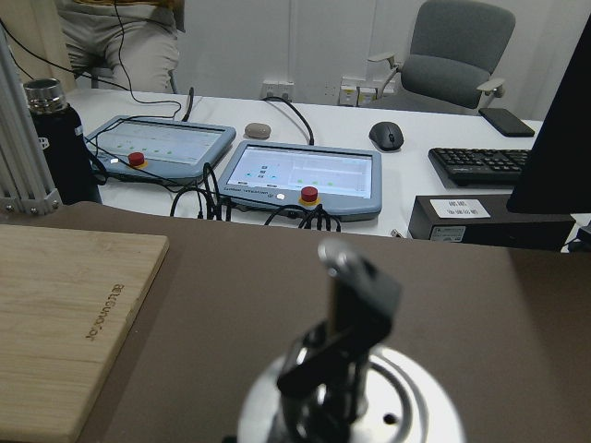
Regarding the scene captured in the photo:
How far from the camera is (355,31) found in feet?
7.158

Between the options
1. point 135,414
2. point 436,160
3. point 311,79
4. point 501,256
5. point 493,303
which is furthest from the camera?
point 311,79

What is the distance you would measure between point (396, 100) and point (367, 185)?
1551 mm

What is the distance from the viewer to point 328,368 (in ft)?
0.623

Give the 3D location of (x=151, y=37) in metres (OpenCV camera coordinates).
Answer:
(-0.469, -0.593, 1.382)

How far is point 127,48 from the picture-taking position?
4.367 ft

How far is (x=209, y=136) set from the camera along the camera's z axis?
912mm

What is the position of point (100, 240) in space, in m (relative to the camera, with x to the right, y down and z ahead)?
(-0.226, 0.023, 0.492)

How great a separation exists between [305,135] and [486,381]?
73.0 centimetres

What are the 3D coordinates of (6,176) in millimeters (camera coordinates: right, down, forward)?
(-352, -53, 518)

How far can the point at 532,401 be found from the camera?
0.368 metres

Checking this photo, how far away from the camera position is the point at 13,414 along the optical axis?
326 millimetres

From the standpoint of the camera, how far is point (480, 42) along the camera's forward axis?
6.028 feet

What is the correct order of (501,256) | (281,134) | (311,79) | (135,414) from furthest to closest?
(311,79) > (281,134) > (501,256) > (135,414)

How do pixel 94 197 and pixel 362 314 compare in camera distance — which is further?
pixel 94 197

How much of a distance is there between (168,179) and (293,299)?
0.430 meters

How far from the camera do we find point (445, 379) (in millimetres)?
382

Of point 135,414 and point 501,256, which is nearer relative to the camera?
point 135,414

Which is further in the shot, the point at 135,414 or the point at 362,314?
the point at 135,414

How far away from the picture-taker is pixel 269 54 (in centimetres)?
229.0

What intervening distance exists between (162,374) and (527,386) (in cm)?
32.4

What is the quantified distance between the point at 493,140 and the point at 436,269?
64.7 cm

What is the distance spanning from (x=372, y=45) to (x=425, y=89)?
41.0 cm
